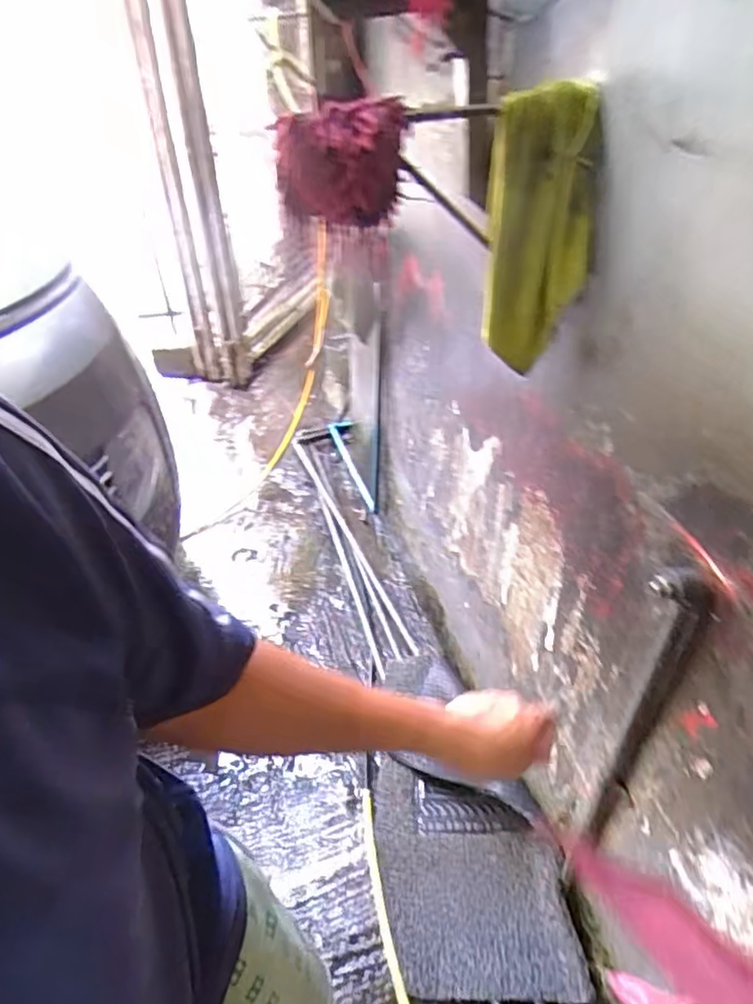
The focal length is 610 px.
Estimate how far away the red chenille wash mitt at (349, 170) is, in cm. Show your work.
Opposite edges: (272, 128), (407, 128)
Real span ~ 14.8 cm
Apparent span = 407 - 272 = 135 px
Depth = focal length * real span / apparent span = 610 * 14.8 / 135 = 66.9 cm
